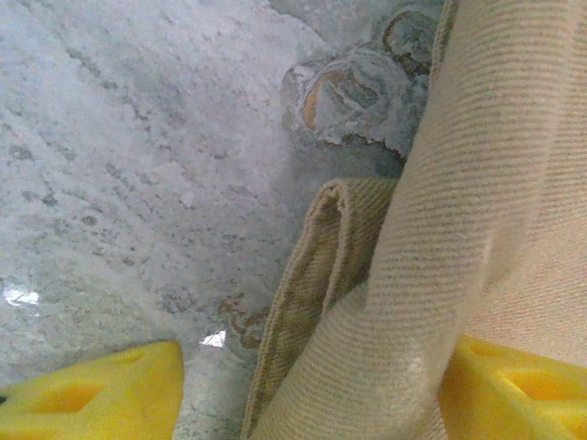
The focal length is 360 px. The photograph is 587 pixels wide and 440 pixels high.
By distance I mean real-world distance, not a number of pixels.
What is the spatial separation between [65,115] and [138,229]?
0.088ft

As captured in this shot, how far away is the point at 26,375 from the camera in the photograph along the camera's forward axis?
0.265 feet

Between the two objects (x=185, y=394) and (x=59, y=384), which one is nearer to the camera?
(x=59, y=384)

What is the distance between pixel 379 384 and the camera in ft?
0.217

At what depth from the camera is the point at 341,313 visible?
7.2 centimetres

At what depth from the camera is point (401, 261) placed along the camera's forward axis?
0.065 meters

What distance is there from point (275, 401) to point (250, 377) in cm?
2.2

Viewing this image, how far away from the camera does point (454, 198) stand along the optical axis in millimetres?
61

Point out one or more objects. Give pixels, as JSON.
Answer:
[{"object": "trousers", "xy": [476, 183]}]

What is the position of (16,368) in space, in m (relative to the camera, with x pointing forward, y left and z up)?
(0.080, 0.063, -0.033)

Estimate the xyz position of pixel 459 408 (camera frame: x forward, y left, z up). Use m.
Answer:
(0.077, -0.035, -0.041)

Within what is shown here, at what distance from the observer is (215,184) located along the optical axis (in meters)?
0.083

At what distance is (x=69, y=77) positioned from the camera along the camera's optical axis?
0.069 m

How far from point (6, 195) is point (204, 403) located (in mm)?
69

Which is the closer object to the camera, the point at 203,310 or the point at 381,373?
the point at 381,373

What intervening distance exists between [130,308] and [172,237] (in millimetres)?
20

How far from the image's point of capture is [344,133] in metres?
0.089
